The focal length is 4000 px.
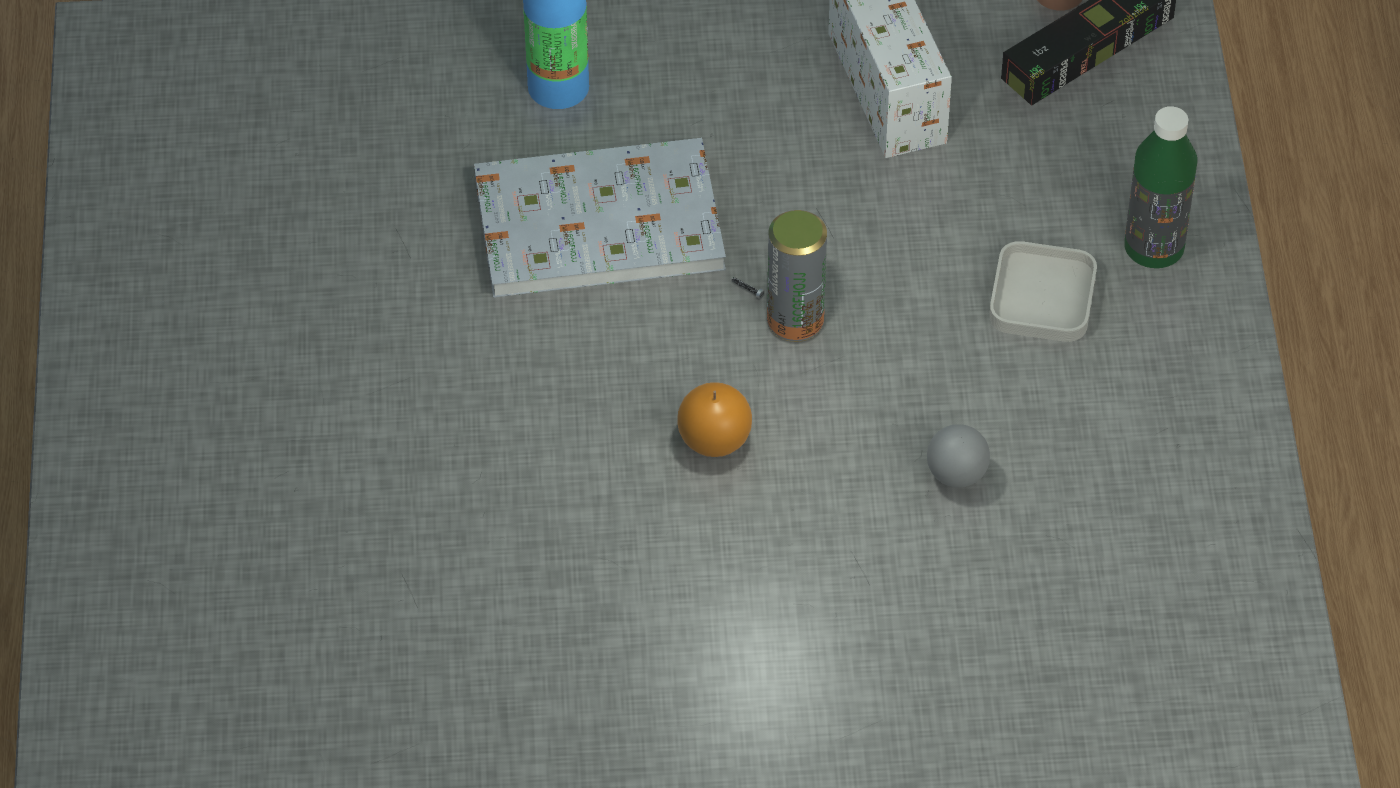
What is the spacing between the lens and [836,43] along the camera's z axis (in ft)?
12.860

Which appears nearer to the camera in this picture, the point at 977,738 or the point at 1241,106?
the point at 977,738

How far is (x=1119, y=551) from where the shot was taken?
3562 mm

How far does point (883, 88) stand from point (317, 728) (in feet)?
2.740

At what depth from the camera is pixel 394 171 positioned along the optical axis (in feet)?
12.582

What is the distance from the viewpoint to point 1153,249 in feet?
12.265

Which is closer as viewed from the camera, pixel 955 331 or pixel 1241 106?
pixel 955 331

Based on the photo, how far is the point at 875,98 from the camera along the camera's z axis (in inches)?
150.52

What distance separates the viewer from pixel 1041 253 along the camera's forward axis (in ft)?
12.347

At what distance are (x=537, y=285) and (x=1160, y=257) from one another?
0.583 meters

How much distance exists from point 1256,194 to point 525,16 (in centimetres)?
126.0

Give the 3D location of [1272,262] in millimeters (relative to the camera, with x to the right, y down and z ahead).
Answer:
(670, -154, 4686)

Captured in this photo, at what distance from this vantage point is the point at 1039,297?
3.735 m

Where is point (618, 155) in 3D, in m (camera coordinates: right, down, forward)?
(-0.078, -0.228, 3.821)

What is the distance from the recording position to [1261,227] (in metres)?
4.719

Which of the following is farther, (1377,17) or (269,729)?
(1377,17)

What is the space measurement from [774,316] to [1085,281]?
30.0 centimetres
